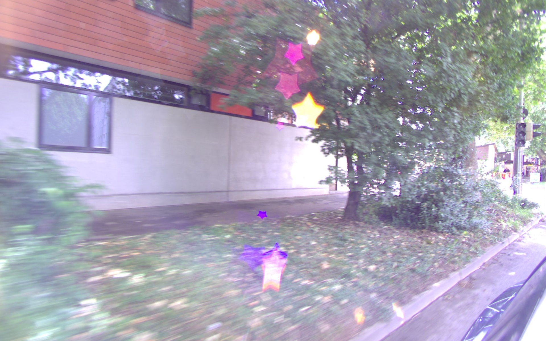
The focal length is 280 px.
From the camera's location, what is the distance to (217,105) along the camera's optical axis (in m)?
5.61

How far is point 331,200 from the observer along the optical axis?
38.1 ft

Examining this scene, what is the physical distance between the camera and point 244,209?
872 cm

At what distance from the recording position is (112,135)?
7.80 m

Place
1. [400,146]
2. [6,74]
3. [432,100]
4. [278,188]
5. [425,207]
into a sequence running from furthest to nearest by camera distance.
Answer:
[278,188], [6,74], [425,207], [400,146], [432,100]

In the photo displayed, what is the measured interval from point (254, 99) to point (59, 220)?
16.7 feet

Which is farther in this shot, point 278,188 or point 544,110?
point 544,110

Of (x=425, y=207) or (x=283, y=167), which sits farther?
(x=283, y=167)

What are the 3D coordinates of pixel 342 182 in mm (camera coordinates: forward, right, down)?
(5097, 1324, 263)

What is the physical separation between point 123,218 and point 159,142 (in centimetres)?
267

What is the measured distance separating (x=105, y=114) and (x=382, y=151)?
7200mm

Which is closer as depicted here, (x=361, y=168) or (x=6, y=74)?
(x=361, y=168)

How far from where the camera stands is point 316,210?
846 centimetres

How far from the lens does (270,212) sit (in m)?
8.43

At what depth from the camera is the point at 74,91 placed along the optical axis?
7.30 m

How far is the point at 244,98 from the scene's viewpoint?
4.81 m

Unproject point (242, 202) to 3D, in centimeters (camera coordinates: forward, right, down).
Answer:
(993, -95, 120)

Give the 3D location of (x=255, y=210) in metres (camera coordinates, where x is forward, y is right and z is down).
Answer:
(8.69, -0.41, 1.27)

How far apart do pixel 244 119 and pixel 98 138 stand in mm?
4846

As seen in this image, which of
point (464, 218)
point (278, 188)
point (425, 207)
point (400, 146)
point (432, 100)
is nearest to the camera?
point (432, 100)

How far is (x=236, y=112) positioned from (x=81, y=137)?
4.94 m

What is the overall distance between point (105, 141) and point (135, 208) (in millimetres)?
1961

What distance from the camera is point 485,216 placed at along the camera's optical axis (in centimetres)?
581
